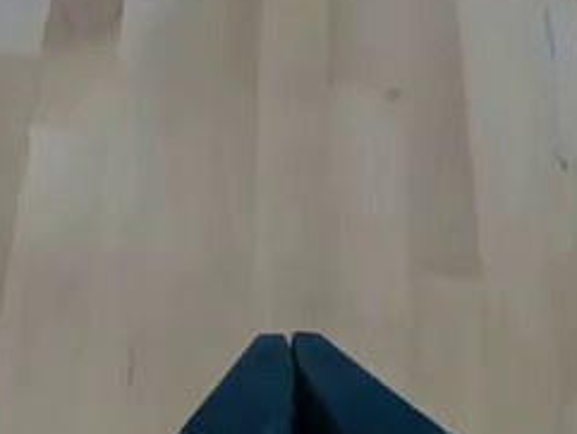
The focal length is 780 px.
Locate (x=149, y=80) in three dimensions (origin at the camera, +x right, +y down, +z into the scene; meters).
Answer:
(-0.090, -0.088, 0.494)

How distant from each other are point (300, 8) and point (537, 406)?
29.9cm

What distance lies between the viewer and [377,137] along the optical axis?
1.684 ft

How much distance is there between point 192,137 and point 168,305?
4.35 inches

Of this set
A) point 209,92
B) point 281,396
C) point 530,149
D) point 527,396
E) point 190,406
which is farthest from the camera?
point 530,149

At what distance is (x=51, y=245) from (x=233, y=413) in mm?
381

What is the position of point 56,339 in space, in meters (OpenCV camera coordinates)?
(-0.128, 0.067, 0.415)

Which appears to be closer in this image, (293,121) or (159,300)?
(159,300)

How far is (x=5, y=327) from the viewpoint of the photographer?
0.411 metres

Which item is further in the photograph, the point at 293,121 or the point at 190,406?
the point at 293,121

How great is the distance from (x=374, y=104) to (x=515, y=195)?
10.9 cm

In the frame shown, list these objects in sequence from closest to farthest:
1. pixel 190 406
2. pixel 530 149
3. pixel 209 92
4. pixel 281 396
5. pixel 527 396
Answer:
pixel 281 396
pixel 190 406
pixel 527 396
pixel 209 92
pixel 530 149

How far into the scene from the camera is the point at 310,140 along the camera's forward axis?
0.501m

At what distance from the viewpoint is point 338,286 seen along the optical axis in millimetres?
466

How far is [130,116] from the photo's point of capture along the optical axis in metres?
0.480

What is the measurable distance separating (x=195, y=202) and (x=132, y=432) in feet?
0.461

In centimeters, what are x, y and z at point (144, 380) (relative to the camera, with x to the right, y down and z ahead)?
(-7.9, 8.9, 41.7)

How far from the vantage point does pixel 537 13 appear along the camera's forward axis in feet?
1.929

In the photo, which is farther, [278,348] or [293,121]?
[293,121]

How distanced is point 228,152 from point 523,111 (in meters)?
0.209

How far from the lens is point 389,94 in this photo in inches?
20.86

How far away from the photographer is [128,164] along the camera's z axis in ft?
1.530

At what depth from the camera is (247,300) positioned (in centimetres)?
44.9
